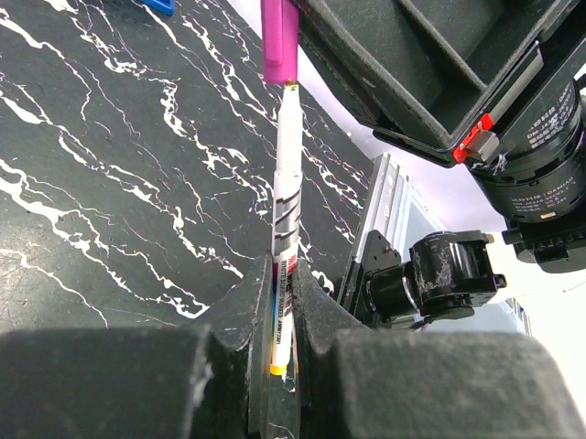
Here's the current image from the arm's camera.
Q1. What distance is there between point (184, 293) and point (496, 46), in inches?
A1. 10.3 in.

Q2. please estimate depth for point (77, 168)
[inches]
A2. 10.8 in.

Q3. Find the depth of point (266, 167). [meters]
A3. 0.422 m.

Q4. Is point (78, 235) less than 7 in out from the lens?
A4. No.

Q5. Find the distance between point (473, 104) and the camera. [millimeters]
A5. 125 mm.

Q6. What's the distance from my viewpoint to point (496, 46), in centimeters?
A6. 12.8 cm.

